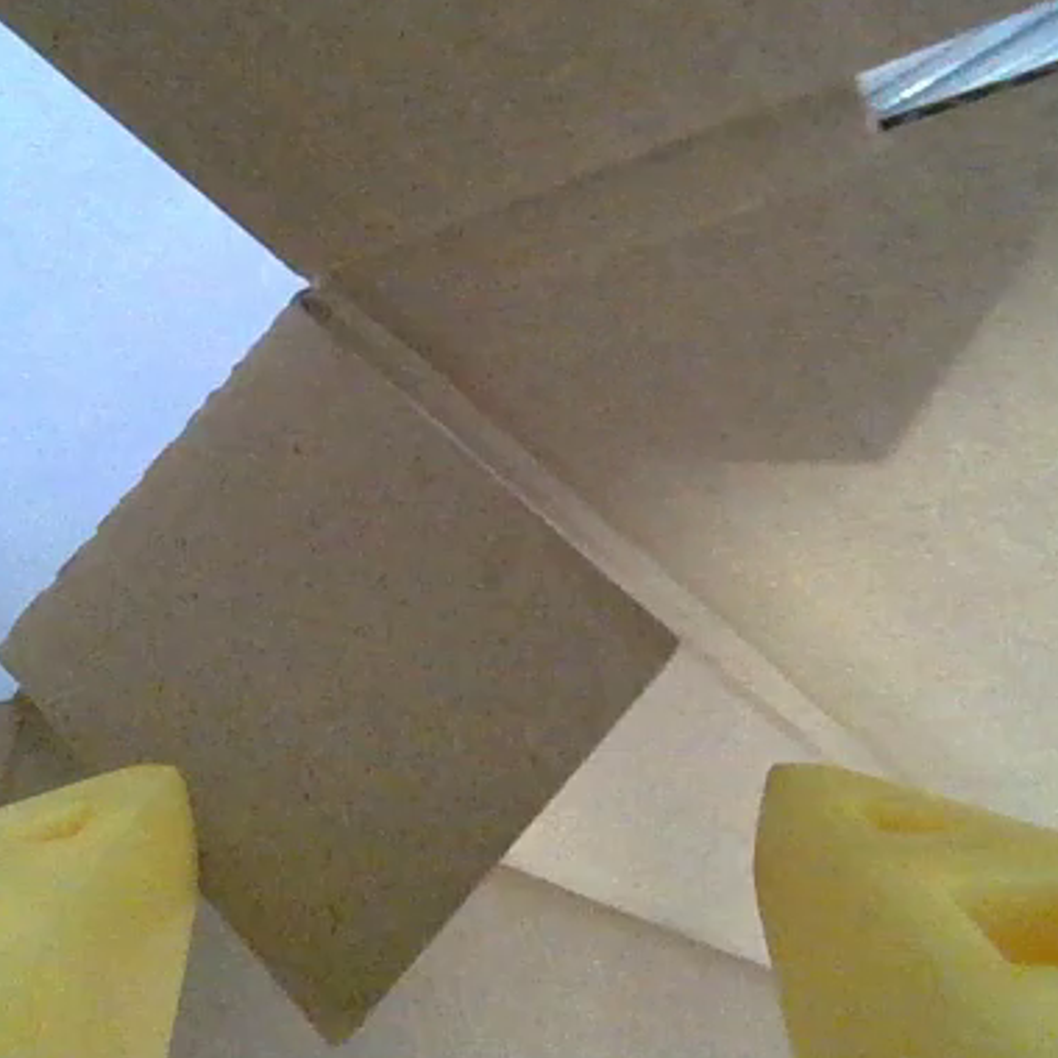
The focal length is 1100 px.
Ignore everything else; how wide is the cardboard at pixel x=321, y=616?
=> 4.7 cm
